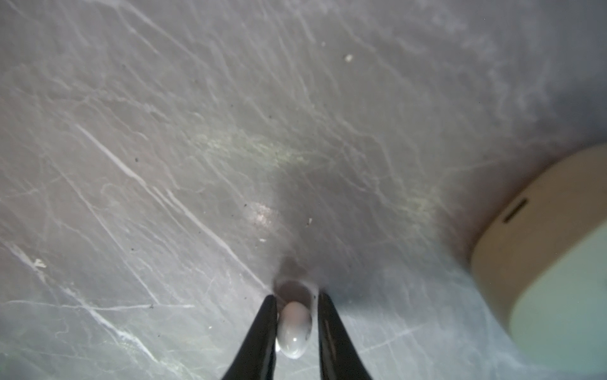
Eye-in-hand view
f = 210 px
**Question:** How far back from the lens is the surface at (72, 206)?
a. 6 cm b. 10 cm
**Answer:** b

**Question:** distance camera the white bud at (294, 328)
a. 9 cm b. 4 cm
**Answer:** a

**Question:** Guess how far the surface at (190, 121) is from the lens.
a. 8 cm b. 4 cm c. 15 cm
**Answer:** a

**Question:** From this vantage point, how far off is the surface at (315, 156)?
a. 4 cm b. 29 cm c. 15 cm d. 7 cm
**Answer:** d

**Question:** Seen from the camera, which is farther off, the surface at (247, 58) or the surface at (459, 313)?
a. the surface at (459, 313) b. the surface at (247, 58)
**Answer:** a

**Question:** How far away does the surface at (413, 285) sit from the point where this was shot?
a. 15 cm b. 44 cm c. 26 cm d. 9 cm
**Answer:** d

**Question:** What is the distance between the camera and the surface at (228, 296)?
a. 10 cm b. 4 cm c. 7 cm
**Answer:** a

